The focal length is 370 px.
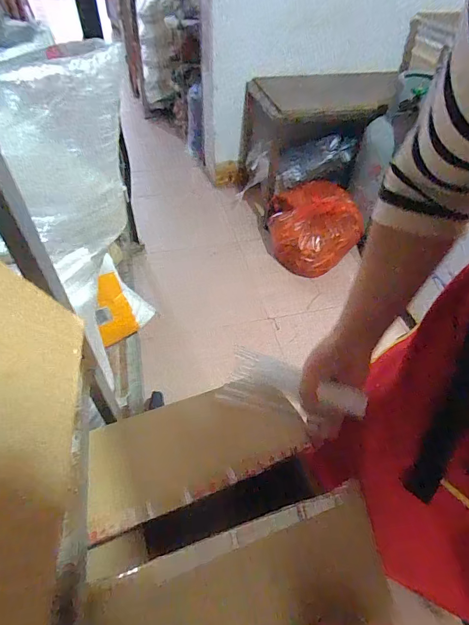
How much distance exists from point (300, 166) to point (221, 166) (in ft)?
1.856

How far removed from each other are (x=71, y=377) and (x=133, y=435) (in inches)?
10.84

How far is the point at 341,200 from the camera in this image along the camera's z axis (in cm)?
162.2

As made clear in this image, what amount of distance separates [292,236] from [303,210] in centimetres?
12.7

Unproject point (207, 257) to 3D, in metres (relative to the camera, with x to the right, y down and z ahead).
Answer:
(-0.124, -0.251, 1.698)

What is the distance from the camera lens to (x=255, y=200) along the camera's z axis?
196.6 cm

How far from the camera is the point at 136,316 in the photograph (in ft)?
2.745

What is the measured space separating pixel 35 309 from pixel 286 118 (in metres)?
1.686

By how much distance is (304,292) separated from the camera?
1583mm

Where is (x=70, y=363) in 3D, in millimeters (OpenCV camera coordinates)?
(-96, 30, 218)

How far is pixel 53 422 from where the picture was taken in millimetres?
191

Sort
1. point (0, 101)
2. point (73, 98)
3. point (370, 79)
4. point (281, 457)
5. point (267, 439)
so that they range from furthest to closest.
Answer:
point (370, 79)
point (267, 439)
point (281, 457)
point (73, 98)
point (0, 101)

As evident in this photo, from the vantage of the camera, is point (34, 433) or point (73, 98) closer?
point (34, 433)

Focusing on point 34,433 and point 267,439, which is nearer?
point 34,433

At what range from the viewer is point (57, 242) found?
14.81 inches

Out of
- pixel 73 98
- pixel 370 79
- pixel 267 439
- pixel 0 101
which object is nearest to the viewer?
pixel 0 101

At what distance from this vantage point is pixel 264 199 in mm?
1889

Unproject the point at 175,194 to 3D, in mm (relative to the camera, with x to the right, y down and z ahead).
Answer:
(-329, -661, 2071)

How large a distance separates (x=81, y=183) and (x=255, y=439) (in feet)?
1.157

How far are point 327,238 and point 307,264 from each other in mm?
140

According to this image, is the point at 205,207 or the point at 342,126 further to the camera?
the point at 205,207

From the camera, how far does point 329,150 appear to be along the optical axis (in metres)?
1.700

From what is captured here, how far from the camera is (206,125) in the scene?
201.1 cm
